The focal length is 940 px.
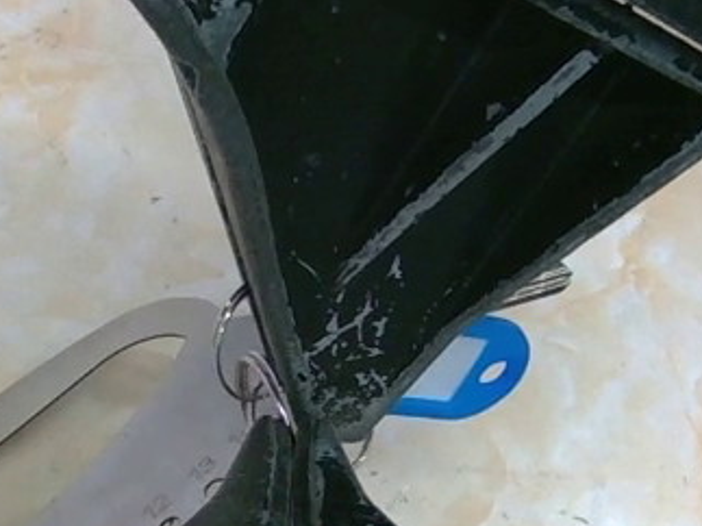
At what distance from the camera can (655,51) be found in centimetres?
10.2

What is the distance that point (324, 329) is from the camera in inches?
5.25

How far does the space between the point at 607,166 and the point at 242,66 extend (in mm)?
48

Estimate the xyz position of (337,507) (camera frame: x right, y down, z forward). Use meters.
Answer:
(-0.002, 0.028, 0.106)

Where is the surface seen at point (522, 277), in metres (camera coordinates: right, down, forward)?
(0.023, 0.002, 0.131)

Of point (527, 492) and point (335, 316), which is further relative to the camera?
point (527, 492)

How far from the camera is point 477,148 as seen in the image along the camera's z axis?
0.111 meters

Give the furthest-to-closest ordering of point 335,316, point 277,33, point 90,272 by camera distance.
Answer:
point 90,272, point 335,316, point 277,33

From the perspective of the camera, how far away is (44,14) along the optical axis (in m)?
0.285

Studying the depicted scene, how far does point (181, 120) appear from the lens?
26.6 centimetres

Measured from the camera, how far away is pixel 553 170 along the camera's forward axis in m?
0.125

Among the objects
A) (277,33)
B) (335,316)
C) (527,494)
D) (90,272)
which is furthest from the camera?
(90,272)

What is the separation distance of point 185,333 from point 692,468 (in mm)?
125

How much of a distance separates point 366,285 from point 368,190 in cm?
1.6

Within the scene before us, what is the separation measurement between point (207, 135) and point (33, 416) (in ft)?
0.439

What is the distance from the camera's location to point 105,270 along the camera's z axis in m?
0.238

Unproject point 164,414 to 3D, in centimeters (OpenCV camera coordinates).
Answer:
(-4.5, 3.6, 21.9)

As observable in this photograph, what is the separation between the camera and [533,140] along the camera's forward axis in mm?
122

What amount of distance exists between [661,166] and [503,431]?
0.387 ft

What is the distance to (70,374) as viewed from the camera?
8.71 inches

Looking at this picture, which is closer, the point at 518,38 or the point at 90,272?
the point at 518,38

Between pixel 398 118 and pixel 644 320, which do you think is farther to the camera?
pixel 644 320

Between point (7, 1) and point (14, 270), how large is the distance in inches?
3.87
